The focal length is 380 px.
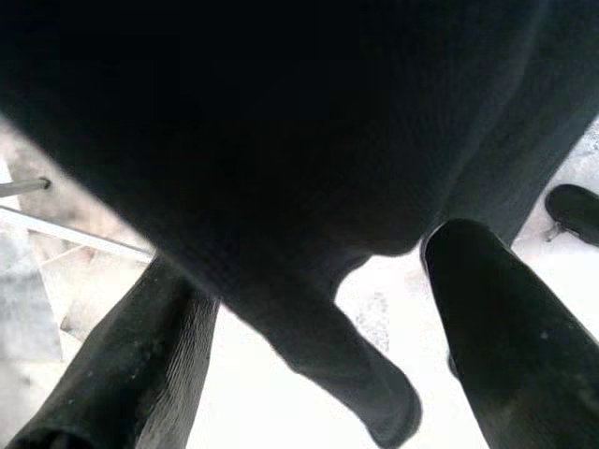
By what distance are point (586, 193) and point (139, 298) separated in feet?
2.222

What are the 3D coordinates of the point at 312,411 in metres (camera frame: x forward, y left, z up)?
(0.652, -0.019, -0.325)

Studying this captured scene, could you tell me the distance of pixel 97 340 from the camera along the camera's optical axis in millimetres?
61

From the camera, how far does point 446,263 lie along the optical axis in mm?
86

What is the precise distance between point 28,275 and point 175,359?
1.010 metres

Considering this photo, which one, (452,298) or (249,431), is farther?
(249,431)

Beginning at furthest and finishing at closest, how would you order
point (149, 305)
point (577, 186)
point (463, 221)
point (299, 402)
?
point (299, 402)
point (577, 186)
point (463, 221)
point (149, 305)

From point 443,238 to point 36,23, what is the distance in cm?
9.5

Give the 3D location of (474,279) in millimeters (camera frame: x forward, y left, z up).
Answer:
(81, -37, -12)

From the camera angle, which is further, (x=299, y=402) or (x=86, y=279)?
(x=86, y=279)

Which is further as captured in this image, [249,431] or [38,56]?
[249,431]

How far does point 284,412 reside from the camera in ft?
2.182

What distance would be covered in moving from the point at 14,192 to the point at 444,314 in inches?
34.48

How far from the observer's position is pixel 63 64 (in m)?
0.070

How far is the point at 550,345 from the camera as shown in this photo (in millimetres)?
61

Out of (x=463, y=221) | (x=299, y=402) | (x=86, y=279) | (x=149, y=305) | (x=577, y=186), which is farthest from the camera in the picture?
(x=86, y=279)

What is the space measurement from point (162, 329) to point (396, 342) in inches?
24.10

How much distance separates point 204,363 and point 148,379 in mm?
43

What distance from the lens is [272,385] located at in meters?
0.677

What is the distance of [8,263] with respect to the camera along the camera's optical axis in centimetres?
88.3

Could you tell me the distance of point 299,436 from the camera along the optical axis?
2.142ft

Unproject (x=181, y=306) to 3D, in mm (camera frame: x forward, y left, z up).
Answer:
(65, 21, -14)

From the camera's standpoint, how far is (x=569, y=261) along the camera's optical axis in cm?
56.8
